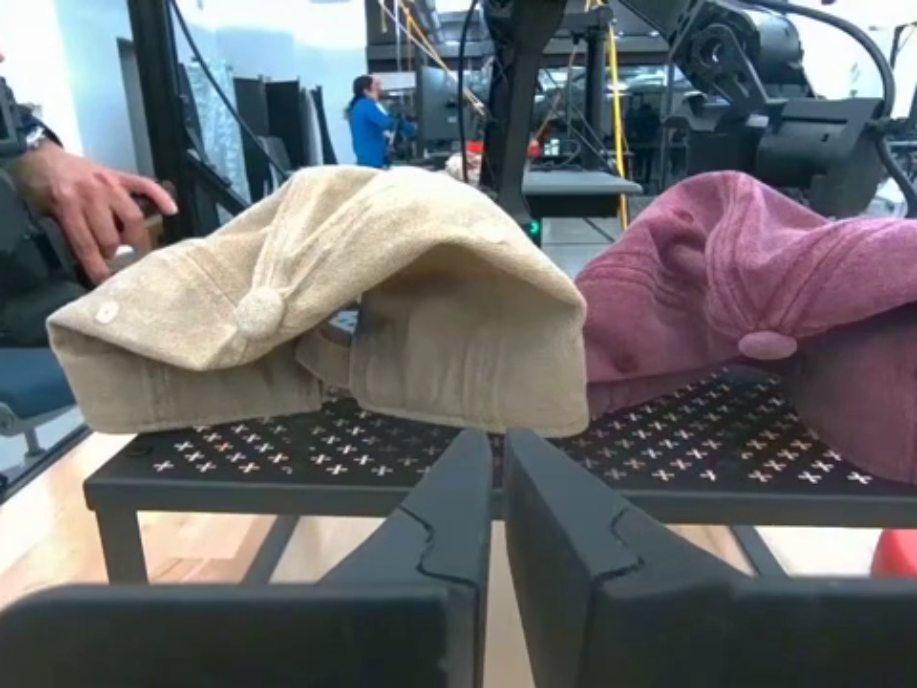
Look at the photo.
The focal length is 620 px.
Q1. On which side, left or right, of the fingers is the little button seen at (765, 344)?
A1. right

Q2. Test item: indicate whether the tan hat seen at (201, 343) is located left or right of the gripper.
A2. left

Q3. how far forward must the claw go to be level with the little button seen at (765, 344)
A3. roughly 3.7 inches

